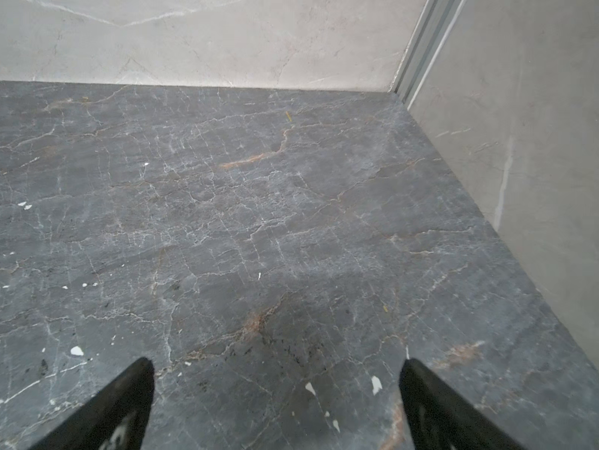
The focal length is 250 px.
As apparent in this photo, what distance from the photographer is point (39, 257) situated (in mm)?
189

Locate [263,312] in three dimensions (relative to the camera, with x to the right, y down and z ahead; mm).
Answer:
(-29, 65, 198)

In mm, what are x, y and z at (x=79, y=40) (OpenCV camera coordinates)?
(-298, -235, 318)

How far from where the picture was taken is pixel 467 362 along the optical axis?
20.5 cm

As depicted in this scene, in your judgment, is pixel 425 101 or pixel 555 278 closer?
pixel 555 278

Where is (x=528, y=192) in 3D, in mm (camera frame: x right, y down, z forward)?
(264, -35, 317)

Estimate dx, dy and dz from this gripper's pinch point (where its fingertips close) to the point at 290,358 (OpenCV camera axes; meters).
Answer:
(0.002, 0.040, 0.089)

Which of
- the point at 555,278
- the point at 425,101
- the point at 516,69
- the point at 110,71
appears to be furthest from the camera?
the point at 425,101

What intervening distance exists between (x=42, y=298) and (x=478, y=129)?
0.509m

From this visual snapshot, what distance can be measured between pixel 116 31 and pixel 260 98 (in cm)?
20.7

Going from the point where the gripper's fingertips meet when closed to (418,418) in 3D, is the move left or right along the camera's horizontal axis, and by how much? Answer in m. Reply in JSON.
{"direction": "right", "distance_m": 0.048}

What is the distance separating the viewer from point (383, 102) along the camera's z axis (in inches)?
16.49

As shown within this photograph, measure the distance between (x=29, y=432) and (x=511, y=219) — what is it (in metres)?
0.478

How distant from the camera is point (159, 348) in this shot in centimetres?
17.0

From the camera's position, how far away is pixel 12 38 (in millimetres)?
299

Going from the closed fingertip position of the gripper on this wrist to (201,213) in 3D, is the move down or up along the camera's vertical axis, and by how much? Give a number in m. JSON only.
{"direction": "up", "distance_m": 0.061}

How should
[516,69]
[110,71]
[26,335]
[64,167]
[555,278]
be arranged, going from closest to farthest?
[26,335]
[64,167]
[555,278]
[516,69]
[110,71]

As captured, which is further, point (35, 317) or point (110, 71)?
point (110, 71)

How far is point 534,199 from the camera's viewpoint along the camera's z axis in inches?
12.25

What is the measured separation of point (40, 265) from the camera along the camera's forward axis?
185mm

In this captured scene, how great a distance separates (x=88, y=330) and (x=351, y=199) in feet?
0.843

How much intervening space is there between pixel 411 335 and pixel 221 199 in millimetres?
205

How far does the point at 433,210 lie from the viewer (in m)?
0.294

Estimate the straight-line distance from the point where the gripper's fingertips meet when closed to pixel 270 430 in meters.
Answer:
0.095

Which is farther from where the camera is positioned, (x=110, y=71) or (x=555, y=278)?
(x=110, y=71)

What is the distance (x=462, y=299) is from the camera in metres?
0.235

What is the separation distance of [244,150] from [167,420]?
251 mm
